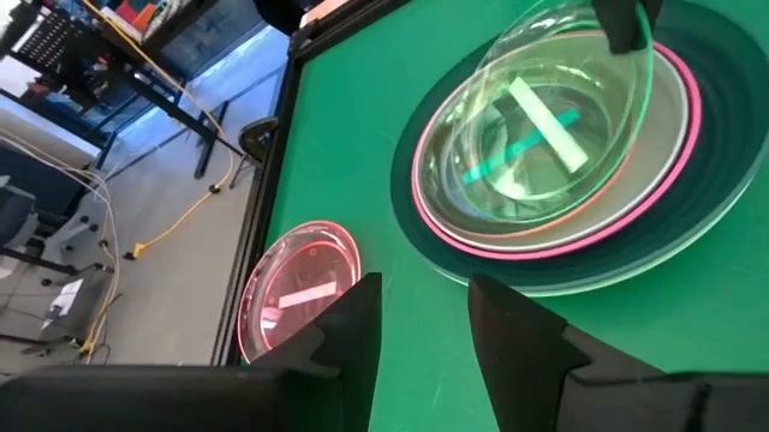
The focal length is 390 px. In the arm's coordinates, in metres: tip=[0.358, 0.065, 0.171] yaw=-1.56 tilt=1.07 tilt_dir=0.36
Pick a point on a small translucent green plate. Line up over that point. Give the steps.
Small translucent green plate: at (542, 132)
Where the gripper would land: (562, 397)
Gap right in the image ≈ 0.038 m, after correcting for the viewing angle (in raw pixels, the point is left of the landing spot)
Gap up in the image ≈ 0.168 m
Image right, in the arm's axes = (cos(yaw), sin(yaw)) = (cos(-1.56), sin(-1.56)) = (0.011, -1.000)
Image up, in the arm's axes = (-sin(yaw), cos(yaw)) = (1.000, 0.011)
Move = gap right * image right + gap up * image up = 0.038 * (0.011, -1.000) + 0.168 * (1.000, 0.011) = (0.168, -0.036) m
New position = tip + move = (0.358, 0.065) + (0.168, -0.036) = (0.526, 0.029) m
Length of the move = sqrt(0.168^2 + (-0.036)^2) = 0.172 m
Lined up already (within 0.02 m)? 0.172 >= 0.02, so no
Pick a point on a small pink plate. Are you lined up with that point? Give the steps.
Small pink plate: at (300, 288)
Where the gripper would land: (562, 397)
Gap right in the image ≈ -0.220 m
Gap up in the image ≈ 0.124 m
Image right, in the arm's axes = (cos(yaw), sin(yaw)) = (cos(-1.56), sin(-1.56)) = (0.011, -1.000)
Image up, in the arm's axes = (-sin(yaw), cos(yaw)) = (1.000, 0.011)
Move = gap right * image right + gap up * image up = -0.220 * (0.011, -1.000) + 0.124 * (1.000, 0.011) = (0.122, 0.221) m
New position = tip + move = (0.358, 0.065) + (0.122, 0.221) = (0.480, 0.286) m
Length of the move = sqrt(0.122^2 + 0.221^2) = 0.252 m
Lined up (within 0.02 m)? 0.252 >= 0.02, so no
